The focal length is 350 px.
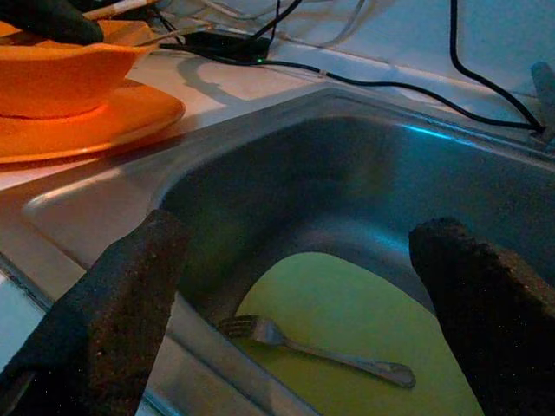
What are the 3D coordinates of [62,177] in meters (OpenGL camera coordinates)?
(-0.131, 0.016, -0.209)

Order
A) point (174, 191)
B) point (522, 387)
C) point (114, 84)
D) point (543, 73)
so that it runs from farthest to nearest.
point (543, 73) > point (114, 84) > point (174, 191) > point (522, 387)

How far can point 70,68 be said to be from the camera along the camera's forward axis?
0.750 ft

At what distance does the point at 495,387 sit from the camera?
0.070 metres

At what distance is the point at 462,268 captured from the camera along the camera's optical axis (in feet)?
0.261

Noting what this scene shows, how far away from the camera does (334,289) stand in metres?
0.369

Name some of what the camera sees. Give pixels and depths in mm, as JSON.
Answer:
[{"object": "fork", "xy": [312, 347], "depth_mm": 306}]

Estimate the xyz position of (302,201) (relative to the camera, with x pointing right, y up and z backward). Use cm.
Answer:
(2.9, 0.3, -41.6)

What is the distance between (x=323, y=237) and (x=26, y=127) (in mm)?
323

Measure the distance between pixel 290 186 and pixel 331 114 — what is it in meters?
0.096

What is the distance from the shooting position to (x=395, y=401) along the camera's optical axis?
27.7cm

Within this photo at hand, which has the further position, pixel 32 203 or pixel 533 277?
pixel 32 203

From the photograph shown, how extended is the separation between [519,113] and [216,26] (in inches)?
18.81

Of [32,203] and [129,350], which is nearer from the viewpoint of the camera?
[129,350]

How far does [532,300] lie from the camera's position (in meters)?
0.063

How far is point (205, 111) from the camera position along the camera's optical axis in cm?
34.6

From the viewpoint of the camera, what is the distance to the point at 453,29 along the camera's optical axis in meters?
0.367

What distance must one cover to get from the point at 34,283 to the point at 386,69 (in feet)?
1.549
